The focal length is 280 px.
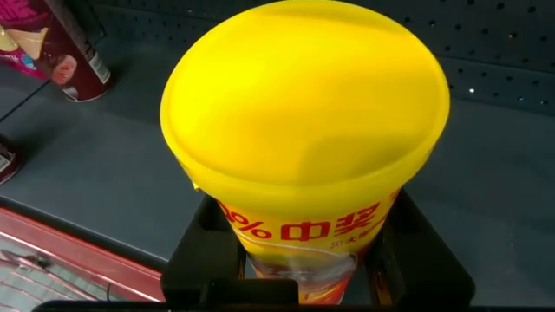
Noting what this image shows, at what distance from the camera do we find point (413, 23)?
0.993ft

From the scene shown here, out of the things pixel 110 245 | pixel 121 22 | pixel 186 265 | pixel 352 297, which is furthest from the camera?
pixel 121 22

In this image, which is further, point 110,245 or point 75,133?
point 75,133

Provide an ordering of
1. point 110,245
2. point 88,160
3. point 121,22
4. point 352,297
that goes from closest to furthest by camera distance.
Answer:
point 352,297 < point 110,245 < point 88,160 < point 121,22

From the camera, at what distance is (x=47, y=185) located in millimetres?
288

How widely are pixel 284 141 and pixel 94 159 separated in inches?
12.71

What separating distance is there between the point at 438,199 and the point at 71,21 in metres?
0.424

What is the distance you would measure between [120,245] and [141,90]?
0.212 meters

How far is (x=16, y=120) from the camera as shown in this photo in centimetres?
35.1

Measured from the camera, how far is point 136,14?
413mm

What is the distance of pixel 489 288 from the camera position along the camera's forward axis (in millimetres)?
223

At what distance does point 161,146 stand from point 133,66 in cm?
17.0

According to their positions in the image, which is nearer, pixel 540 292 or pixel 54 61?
pixel 540 292

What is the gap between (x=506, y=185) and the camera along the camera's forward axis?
0.277m

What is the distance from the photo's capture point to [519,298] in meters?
0.218

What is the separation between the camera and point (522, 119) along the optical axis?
323mm

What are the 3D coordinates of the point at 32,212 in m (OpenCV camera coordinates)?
(-0.239, 0.055, 0.275)

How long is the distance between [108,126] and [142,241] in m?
0.164

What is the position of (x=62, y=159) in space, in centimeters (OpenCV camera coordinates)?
(-23.7, 0.3, 31.0)

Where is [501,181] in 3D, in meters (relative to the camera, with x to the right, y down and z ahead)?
(0.220, 0.025, 0.279)

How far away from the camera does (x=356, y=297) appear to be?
0.219m

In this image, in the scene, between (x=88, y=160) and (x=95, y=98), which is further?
(x=95, y=98)

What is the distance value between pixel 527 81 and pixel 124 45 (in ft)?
1.739
